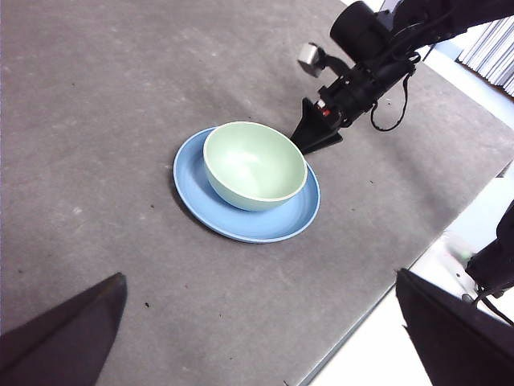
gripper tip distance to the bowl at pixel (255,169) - 408 millimetres
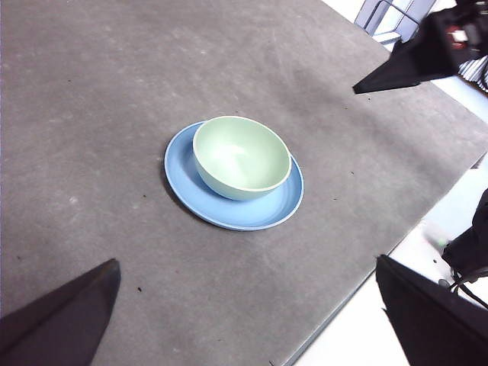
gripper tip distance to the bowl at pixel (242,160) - 411 millimetres
